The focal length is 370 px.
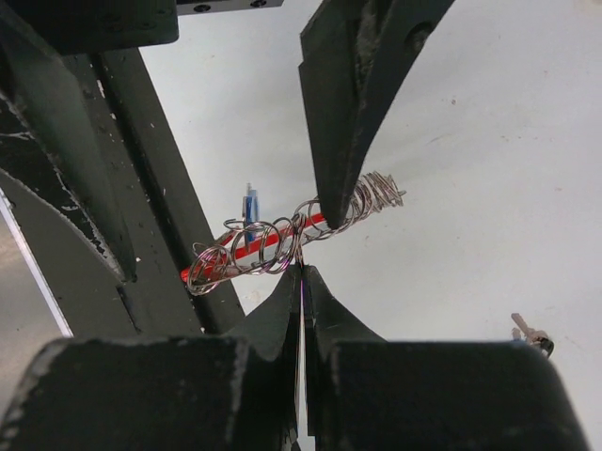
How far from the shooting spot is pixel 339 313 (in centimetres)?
9.2

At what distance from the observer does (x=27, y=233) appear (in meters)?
0.328

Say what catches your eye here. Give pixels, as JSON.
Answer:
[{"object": "keyring", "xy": [532, 335]}]

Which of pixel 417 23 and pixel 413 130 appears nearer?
pixel 417 23

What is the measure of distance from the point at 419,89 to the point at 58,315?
1.286 feet

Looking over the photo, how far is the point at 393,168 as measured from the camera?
13.23 inches

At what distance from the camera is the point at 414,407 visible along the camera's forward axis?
0.031 meters

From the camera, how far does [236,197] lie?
336 mm

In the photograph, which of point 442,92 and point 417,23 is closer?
point 417,23

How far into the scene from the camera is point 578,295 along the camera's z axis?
36.7 cm

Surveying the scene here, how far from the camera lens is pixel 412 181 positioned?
339 mm

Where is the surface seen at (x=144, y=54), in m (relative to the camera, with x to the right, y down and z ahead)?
(-0.138, -0.148, 0.312)

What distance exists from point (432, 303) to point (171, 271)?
25.3 centimetres

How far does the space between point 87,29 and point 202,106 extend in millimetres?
216

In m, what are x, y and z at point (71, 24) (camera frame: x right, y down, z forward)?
(-0.068, -0.059, 0.106)

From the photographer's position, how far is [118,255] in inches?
4.76

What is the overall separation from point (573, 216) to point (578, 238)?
2.3 cm

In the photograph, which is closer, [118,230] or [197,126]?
[118,230]
